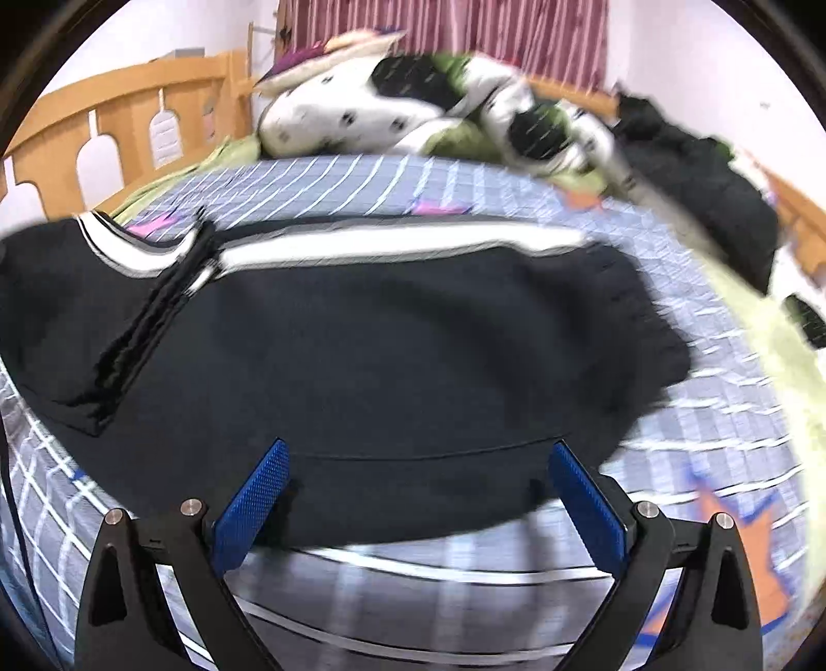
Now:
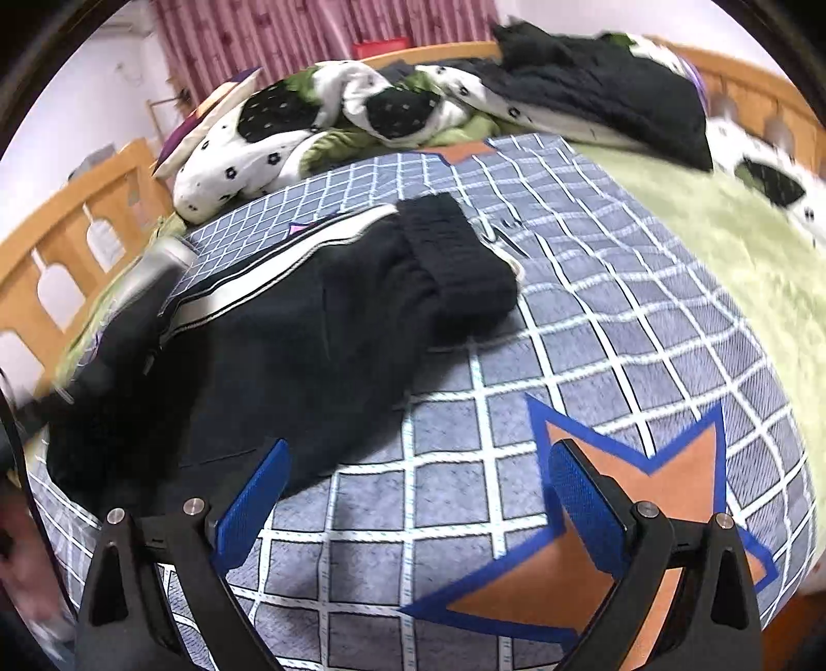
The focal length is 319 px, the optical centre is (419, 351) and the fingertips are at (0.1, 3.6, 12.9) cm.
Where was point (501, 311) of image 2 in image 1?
[670, 380]
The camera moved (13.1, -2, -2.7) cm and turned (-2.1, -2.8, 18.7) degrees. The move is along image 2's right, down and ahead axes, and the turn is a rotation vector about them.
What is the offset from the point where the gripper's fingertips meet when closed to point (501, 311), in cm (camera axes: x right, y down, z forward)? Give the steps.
Match in image 1: (670, 380)
Lens distortion: too large to triangulate
Estimated depth ≈ 19.1 cm
Right of the camera = (x - centre x) · depth / focal length = (501 - 419) · 19.1 / 319 = 4.9 cm
Down from the camera = (y - centre y) · depth / focal length = (311 - 351) · 19.1 / 319 = -2.4 cm
From the fingertips = (right, down, depth) - fingertips = (4.9, -2.4, 19.1) - (0.1, 3.6, 12.9) = (4.8, -6.0, 6.2) cm
Between the fingers? no
